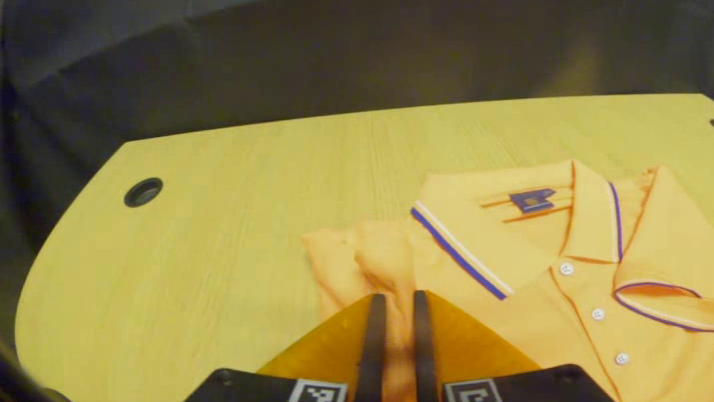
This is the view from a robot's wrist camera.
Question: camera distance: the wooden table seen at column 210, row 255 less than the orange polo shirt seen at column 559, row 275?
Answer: no

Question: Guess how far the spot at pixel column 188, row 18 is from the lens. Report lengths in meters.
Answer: Roughly 0.317 meters.

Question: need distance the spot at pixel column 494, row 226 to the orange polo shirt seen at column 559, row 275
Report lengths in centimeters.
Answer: Just about 6.0 centimeters.

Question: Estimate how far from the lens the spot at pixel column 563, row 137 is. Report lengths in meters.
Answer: I'd estimate 0.292 meters.

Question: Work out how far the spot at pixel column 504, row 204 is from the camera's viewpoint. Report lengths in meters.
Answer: Its depth is about 0.219 meters.

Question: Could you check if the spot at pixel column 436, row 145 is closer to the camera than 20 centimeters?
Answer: no

